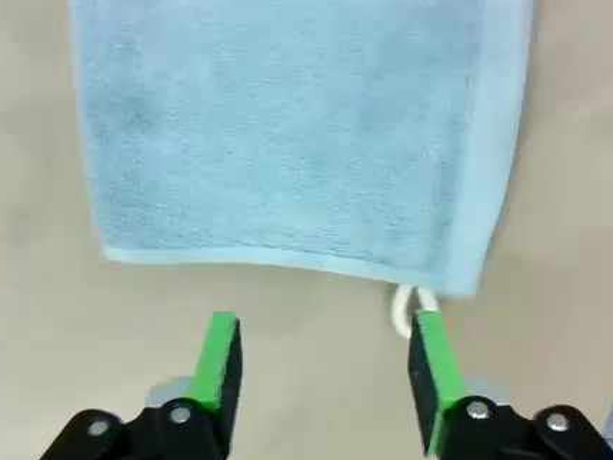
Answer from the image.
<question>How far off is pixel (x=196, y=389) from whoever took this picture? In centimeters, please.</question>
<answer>11.6 cm</answer>
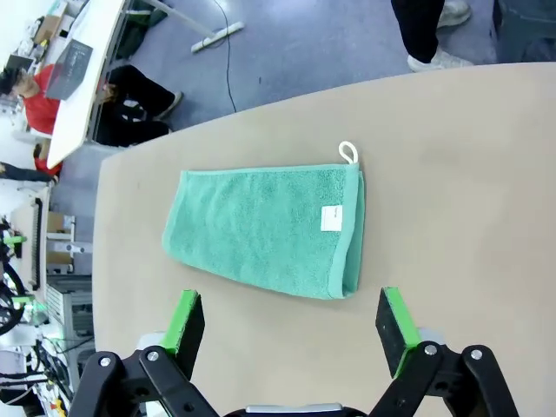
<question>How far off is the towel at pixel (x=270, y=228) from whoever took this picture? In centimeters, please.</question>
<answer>44.4 cm</answer>
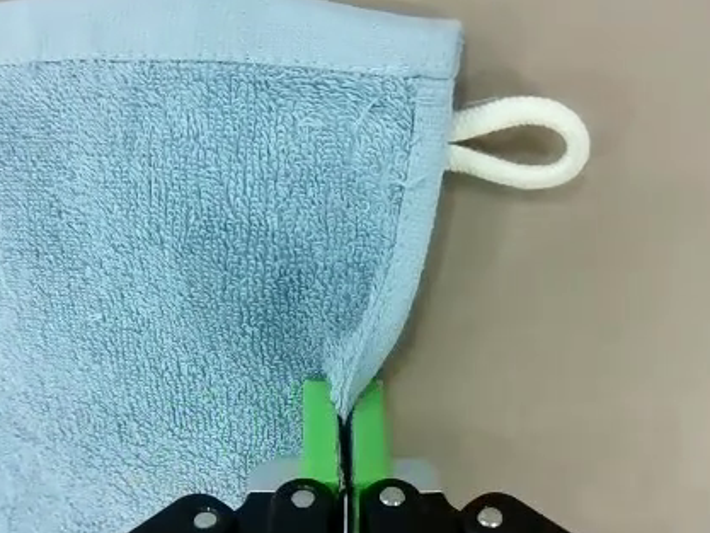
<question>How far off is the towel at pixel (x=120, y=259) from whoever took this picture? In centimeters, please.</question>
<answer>13.9 cm</answer>
